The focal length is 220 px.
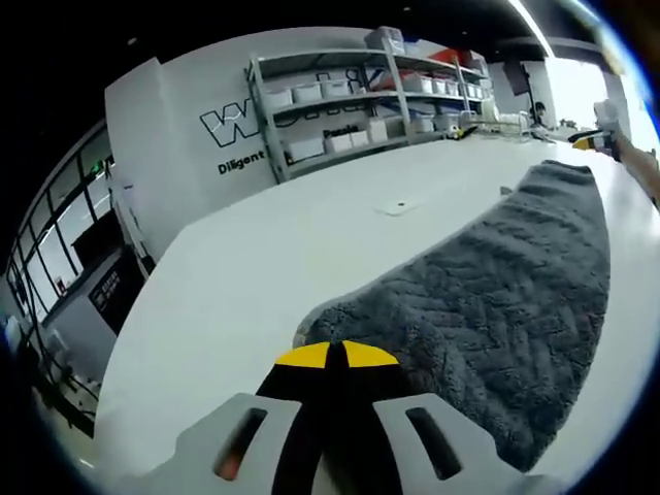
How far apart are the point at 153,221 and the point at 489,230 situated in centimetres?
261.2

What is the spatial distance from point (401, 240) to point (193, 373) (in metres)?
0.242

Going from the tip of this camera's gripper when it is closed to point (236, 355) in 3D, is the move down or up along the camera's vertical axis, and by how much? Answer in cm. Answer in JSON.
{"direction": "down", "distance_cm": 3.4}

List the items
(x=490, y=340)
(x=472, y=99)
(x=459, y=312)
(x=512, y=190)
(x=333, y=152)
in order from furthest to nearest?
(x=472, y=99)
(x=333, y=152)
(x=512, y=190)
(x=459, y=312)
(x=490, y=340)

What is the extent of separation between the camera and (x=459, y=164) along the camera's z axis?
18.92 inches

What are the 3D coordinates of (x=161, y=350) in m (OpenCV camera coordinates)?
(-0.182, 0.108, 0.157)

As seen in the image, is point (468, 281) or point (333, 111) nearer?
point (468, 281)

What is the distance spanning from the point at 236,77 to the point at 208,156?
97.0cm

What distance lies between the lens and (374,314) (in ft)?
0.458

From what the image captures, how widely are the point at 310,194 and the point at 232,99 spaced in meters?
2.222

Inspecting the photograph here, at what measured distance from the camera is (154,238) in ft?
5.847

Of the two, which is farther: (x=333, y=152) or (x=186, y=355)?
(x=333, y=152)

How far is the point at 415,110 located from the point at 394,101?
1.619ft

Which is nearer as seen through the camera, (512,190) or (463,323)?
(463,323)

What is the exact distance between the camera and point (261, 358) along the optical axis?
13.8 cm

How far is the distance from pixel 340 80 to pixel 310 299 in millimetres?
2447

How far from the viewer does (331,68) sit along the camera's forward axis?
6.879 feet

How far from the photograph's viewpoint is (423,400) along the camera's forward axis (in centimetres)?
6.0

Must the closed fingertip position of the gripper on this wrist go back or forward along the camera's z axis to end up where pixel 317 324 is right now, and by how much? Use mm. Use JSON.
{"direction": "forward", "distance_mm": 21}

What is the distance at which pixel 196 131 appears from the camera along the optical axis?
5.696ft

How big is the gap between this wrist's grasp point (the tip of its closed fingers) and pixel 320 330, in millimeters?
17

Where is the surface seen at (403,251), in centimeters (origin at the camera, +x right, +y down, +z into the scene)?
(7.0, 0.4, 21.3)

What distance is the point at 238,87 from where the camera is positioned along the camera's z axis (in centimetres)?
176.5

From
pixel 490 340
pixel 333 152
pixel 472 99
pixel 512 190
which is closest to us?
pixel 490 340

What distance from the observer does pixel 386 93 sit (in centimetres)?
185.6

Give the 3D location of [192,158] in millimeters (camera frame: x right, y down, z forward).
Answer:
(-1499, -937, 1812)

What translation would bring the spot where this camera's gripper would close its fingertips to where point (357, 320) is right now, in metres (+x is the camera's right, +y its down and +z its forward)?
(0.018, -0.002, 0.015)
